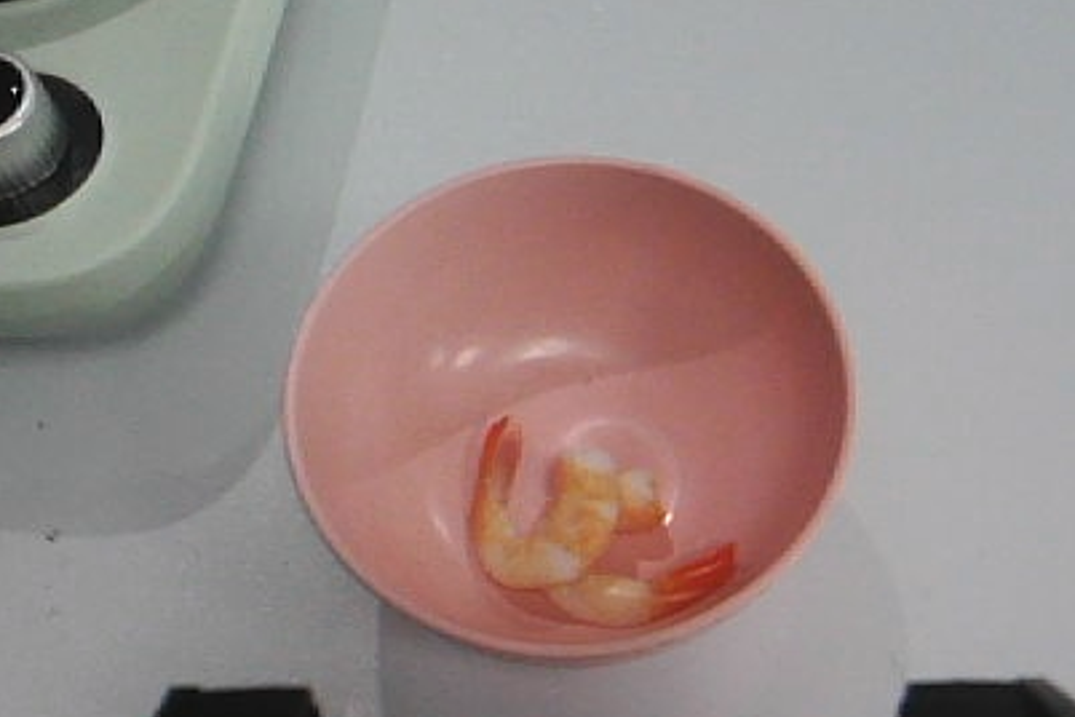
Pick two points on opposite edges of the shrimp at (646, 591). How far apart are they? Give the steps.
True span: about 4.2 cm
Endpoints: (564, 610), (731, 573)
Span in pixels = sqrt((731 - 564)^2 + (610 - 573)^2) = 171 px
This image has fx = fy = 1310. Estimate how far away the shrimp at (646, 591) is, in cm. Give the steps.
Distance from the camera = focal length * true span / span in pixels = 1310 * 4.2 / 171 = 32.2 cm
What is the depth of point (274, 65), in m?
0.434
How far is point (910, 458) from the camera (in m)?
0.363
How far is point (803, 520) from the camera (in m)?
0.290
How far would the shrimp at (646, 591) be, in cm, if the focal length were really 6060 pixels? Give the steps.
Distance from the camera = focal length * true span / span in pixels = 6060 * 4.2 / 171 = 148.8 cm
